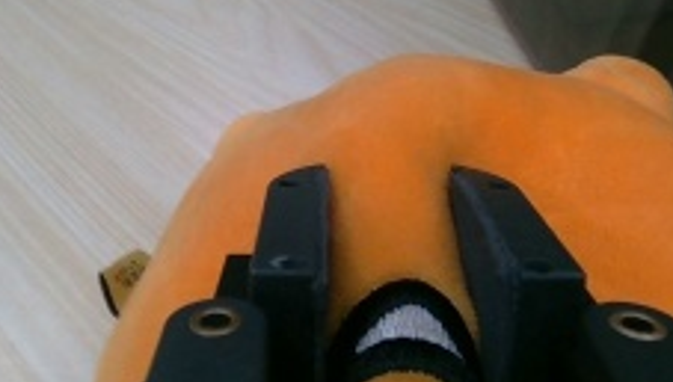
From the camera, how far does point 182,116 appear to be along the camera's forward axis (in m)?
0.228

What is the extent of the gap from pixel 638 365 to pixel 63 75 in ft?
0.743

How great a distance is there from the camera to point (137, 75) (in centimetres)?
23.9

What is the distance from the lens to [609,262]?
99mm

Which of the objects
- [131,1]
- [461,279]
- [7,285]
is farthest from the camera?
[131,1]

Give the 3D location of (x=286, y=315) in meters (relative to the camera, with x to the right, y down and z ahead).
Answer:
(-0.006, 0.014, 0.073)

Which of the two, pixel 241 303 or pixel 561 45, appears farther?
pixel 561 45

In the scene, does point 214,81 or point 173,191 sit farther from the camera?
point 214,81

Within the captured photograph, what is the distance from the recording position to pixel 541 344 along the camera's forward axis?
0.242ft

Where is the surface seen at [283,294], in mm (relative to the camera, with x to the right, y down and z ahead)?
(-6, 12, 73)

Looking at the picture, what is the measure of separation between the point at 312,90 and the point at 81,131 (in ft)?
0.273

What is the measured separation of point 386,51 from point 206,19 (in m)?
0.075

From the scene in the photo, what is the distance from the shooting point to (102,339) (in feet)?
0.579

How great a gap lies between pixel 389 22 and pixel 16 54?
0.485 feet

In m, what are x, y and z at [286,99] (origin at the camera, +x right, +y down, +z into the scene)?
(-0.019, -0.034, 0.236)

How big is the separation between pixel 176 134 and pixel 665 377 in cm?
18.7

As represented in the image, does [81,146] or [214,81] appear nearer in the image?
[81,146]

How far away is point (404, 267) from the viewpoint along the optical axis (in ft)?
0.297

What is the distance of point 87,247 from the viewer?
7.63 inches

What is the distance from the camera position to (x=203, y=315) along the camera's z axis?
2.76 inches

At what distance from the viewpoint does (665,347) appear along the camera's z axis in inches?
2.56

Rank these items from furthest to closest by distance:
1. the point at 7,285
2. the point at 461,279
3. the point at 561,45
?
1. the point at 561,45
2. the point at 7,285
3. the point at 461,279

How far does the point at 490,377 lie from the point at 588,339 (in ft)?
0.051
